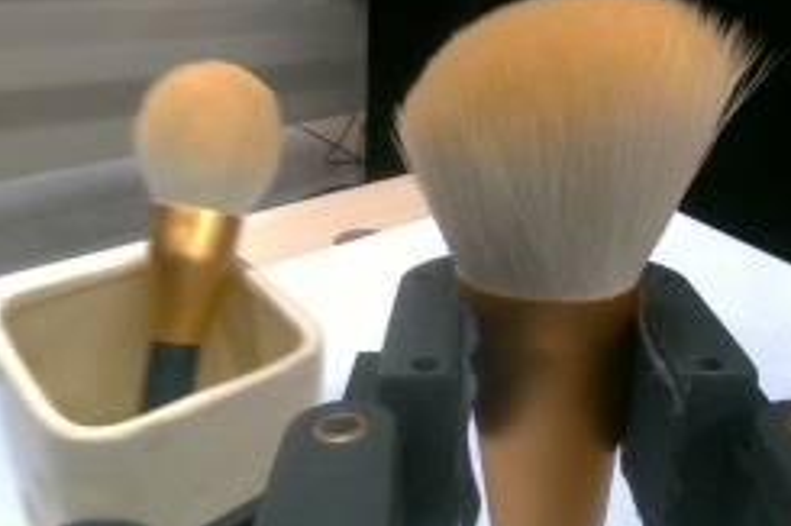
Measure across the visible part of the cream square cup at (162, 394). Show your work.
True size ≈ 9.5 cm
Edge pixels: (4, 436), (320, 354)
Apparent size = √((320 - 4)² + (436 - 354)²) = 326 px
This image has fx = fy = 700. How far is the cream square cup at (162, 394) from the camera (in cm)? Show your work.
Depth = focal length · true size / apparent size = 700 · 9.5 / 326 = 20.4 cm
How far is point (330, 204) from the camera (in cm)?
57.6
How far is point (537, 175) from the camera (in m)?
0.076
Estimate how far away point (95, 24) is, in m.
1.326
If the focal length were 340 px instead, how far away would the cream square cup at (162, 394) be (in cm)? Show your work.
Depth = focal length · true size / apparent size = 340 · 9.5 / 326 = 9.9 cm
